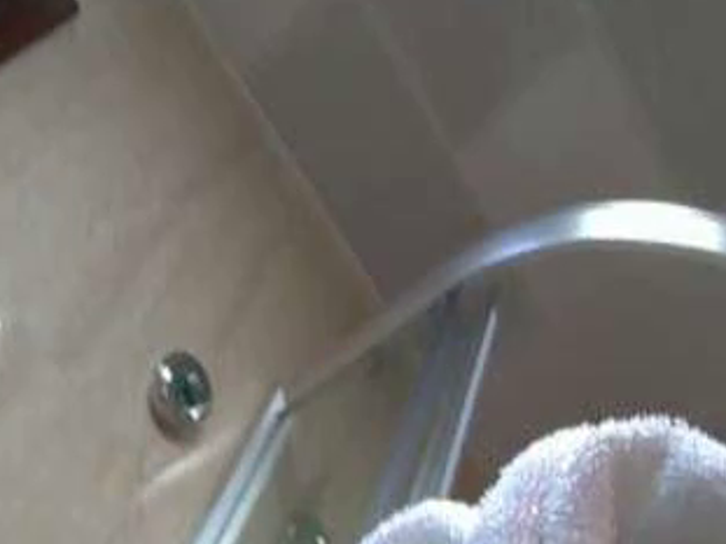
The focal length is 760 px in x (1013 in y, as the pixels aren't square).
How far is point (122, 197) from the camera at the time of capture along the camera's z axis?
1.242 metres

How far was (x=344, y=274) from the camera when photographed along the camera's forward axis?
1551 mm

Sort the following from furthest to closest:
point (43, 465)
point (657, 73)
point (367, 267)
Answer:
1. point (367, 267)
2. point (657, 73)
3. point (43, 465)

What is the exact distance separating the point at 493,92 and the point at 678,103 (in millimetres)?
311

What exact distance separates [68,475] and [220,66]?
67.9 centimetres

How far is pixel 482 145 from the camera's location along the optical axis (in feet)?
4.514

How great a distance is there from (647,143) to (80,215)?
900mm

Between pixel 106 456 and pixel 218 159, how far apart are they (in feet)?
1.598

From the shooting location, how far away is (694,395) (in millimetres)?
1341

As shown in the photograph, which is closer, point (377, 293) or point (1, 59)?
point (1, 59)

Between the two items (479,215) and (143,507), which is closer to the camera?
(143,507)

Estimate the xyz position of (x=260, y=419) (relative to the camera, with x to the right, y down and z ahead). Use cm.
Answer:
(-16.3, 18.1, 126.7)

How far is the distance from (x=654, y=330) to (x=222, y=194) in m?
0.791

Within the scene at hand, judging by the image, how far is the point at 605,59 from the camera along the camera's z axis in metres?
1.243

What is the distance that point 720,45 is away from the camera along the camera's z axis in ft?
3.829

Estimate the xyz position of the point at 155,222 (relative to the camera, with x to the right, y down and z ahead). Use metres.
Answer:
(-0.320, -0.055, 1.268)

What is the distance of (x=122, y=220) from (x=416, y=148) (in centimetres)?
51.2

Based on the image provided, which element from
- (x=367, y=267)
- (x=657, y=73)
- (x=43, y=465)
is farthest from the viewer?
(x=367, y=267)

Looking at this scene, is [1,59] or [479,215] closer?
[1,59]

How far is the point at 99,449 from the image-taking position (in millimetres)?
1067

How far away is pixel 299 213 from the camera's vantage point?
4.982 feet

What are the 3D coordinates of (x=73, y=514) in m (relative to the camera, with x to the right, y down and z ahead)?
(-0.365, 0.235, 1.013)

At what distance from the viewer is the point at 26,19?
3.997 ft
